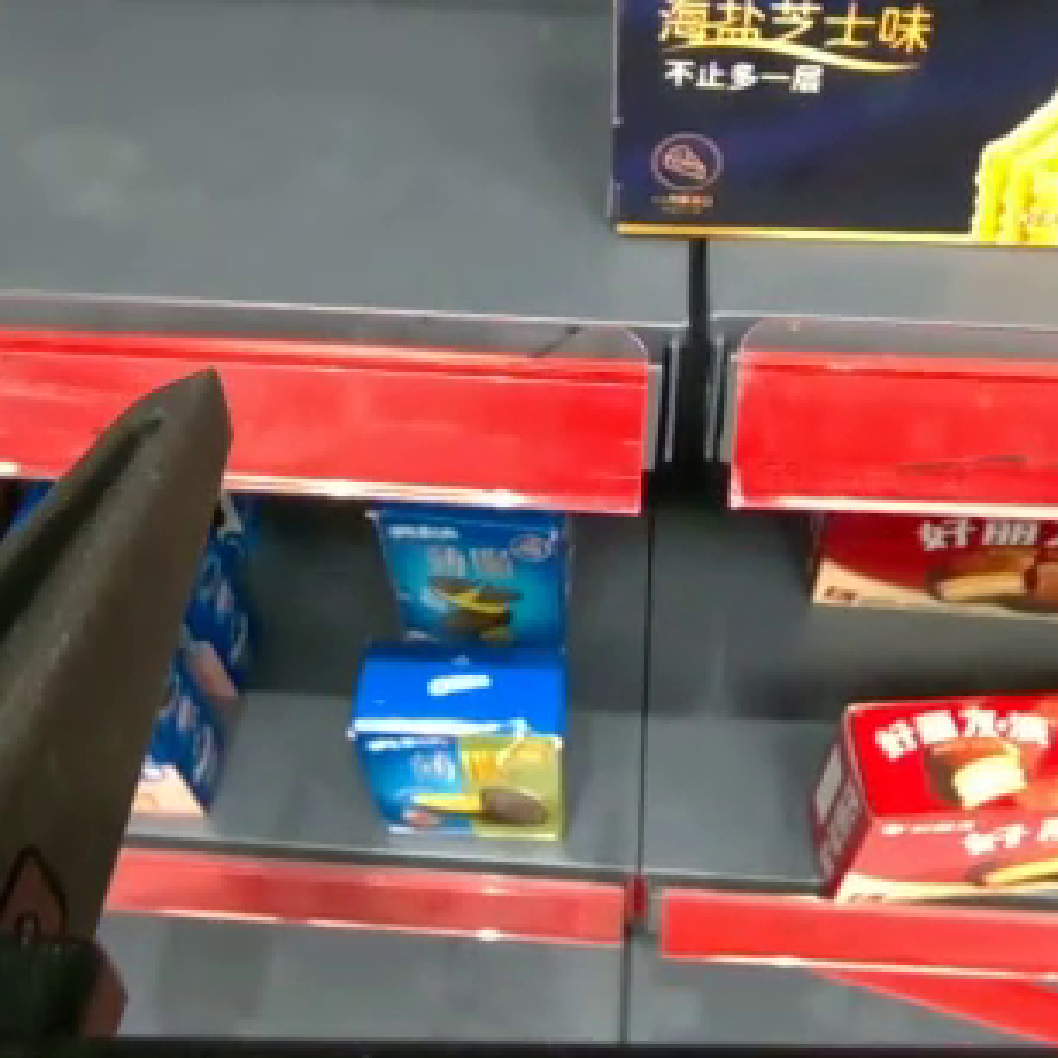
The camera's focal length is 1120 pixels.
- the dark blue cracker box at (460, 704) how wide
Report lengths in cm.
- 9.3 centimetres
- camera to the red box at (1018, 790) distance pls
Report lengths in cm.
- 48.3 centimetres
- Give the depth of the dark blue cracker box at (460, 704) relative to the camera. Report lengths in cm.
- 49.1 centimetres
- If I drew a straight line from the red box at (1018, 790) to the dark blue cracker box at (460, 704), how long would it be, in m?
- 0.245 metres
